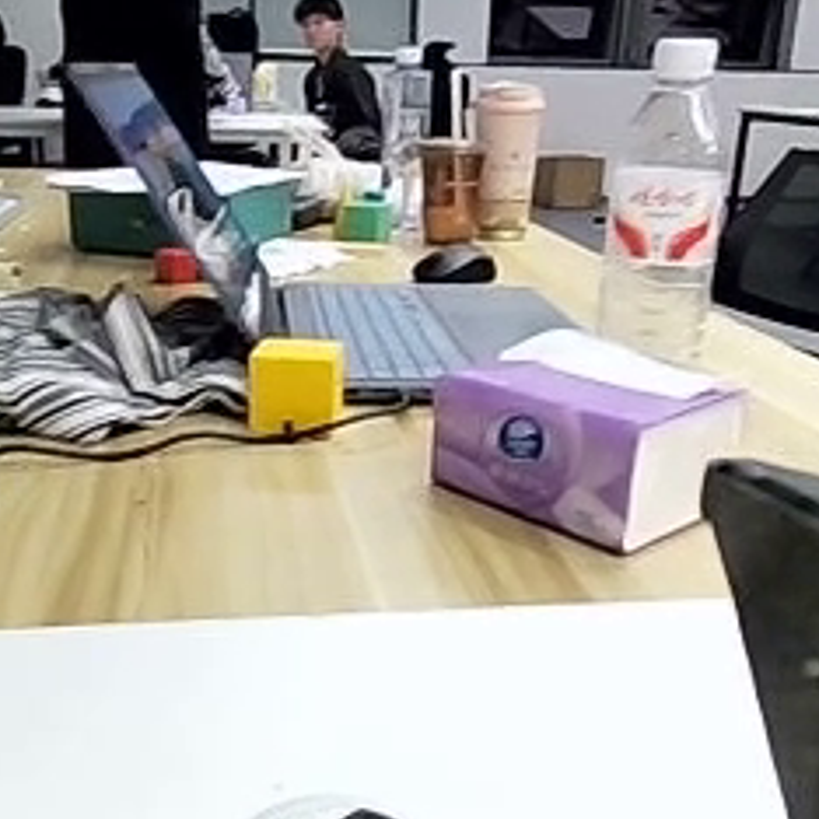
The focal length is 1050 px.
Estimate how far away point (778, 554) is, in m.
0.08
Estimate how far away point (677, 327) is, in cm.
62.5
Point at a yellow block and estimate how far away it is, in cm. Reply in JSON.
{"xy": [292, 372], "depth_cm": 57.9}
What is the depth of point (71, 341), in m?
0.64
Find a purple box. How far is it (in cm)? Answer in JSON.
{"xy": [586, 460], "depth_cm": 46.5}
